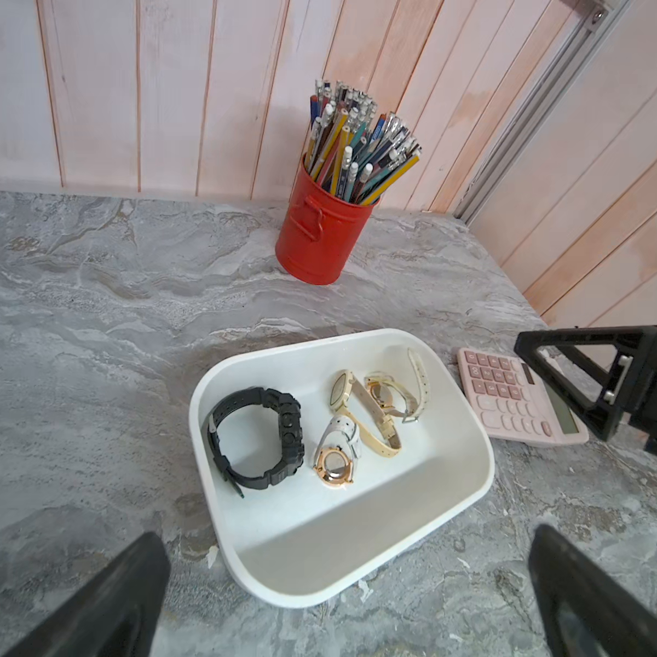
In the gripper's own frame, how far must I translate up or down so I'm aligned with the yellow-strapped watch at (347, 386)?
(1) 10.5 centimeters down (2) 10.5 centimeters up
1
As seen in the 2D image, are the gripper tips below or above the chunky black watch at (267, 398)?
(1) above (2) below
2
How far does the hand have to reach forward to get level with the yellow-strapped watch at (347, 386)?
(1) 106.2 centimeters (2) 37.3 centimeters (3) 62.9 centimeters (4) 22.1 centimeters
4
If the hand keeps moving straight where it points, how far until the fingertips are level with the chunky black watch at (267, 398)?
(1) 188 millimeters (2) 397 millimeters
1
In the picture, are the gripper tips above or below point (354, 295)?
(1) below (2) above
1
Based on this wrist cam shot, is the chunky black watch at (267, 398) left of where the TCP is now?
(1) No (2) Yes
2
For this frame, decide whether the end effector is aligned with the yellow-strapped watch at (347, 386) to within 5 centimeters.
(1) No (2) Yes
1
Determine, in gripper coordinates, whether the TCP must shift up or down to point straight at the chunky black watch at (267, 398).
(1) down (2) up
1
